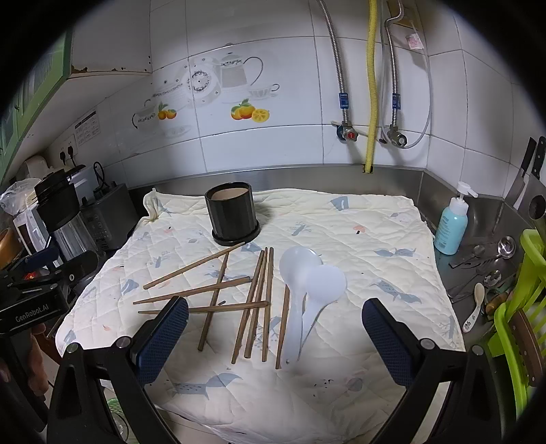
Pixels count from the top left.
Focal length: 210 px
Would the quilted cream cloth seen at (x=375, y=239) be left of centre in a horizontally flipped copy of this image? yes
Would a gripper starting at the left edge of the image have less or more risk of hitting the blue soap bottle seen at (x=452, y=225) than one at the right edge? less
